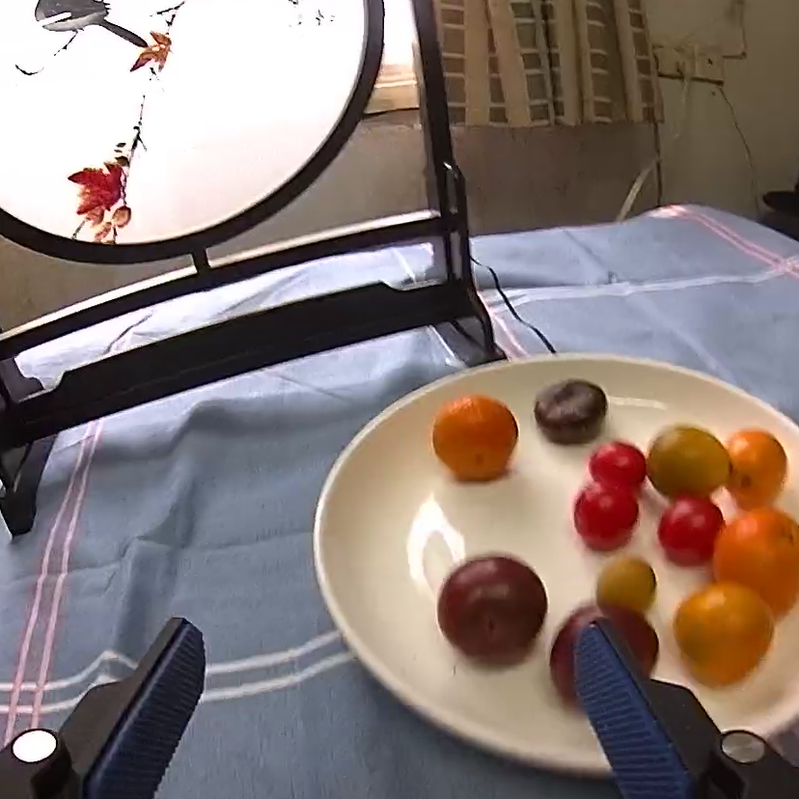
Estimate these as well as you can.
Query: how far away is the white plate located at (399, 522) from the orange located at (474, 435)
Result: 6 centimetres
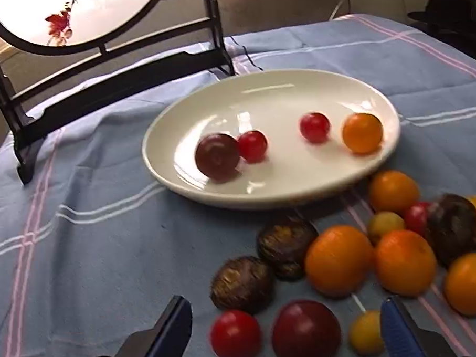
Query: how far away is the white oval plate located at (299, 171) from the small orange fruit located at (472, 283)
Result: 17 centimetres
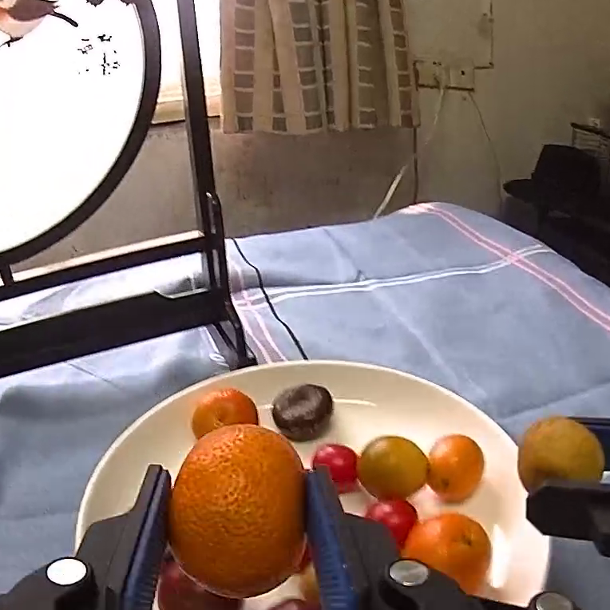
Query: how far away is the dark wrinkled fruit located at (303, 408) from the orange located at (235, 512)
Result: 22 centimetres
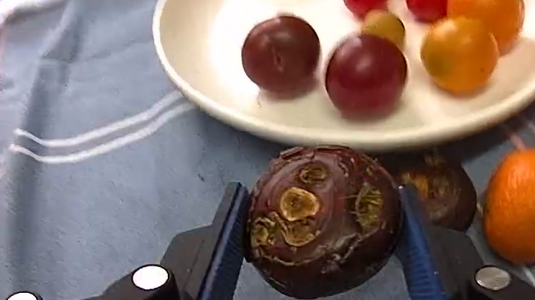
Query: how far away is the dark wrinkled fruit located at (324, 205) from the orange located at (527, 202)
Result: 8 centimetres
